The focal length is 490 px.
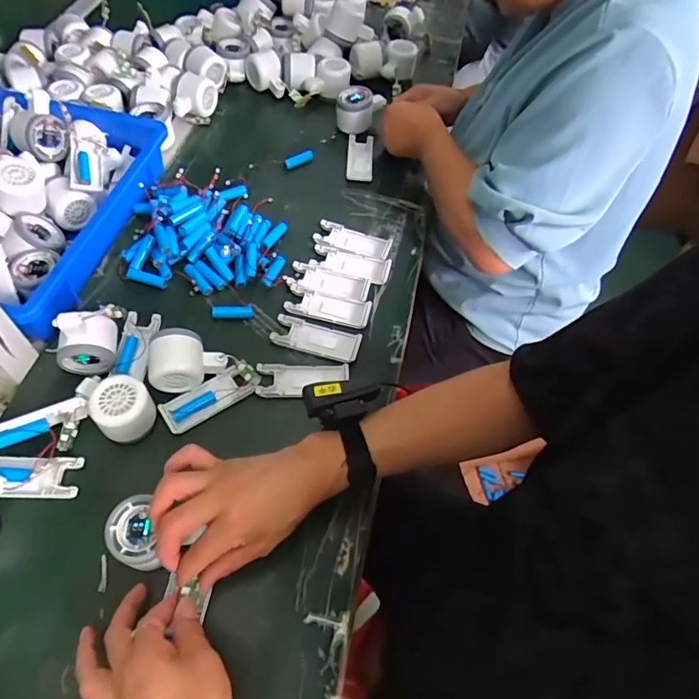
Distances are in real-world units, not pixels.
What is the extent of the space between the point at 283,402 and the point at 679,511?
38.1 centimetres

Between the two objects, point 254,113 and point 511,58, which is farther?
point 254,113

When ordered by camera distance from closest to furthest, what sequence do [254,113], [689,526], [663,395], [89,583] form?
1. [689,526]
2. [663,395]
3. [89,583]
4. [254,113]

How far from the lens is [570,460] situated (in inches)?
13.61

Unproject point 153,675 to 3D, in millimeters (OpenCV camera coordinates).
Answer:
(-133, 220, 315)

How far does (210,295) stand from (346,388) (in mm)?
262

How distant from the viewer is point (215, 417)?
52.5 centimetres

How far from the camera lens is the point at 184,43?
87.1cm

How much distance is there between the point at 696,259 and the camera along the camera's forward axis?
1.020 feet

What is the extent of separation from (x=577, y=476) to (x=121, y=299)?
536 mm

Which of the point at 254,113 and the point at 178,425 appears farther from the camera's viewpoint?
the point at 254,113

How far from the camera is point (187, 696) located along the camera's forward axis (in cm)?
30.9

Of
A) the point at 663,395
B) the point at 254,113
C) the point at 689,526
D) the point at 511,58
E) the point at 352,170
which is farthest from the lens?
the point at 254,113

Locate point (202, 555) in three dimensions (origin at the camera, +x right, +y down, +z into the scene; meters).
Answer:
(-0.119, 0.165, 0.379)

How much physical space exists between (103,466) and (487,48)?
1.474 metres

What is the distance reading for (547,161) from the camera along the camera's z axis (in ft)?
1.804

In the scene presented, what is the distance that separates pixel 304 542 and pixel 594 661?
0.878 feet

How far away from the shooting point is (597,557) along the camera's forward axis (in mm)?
295

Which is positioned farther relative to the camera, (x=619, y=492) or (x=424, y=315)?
(x=424, y=315)

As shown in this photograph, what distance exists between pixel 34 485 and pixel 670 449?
1.712ft

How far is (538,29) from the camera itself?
2.065 feet

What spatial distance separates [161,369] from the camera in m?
0.498

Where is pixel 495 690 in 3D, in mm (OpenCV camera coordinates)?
(101, 241, 352)
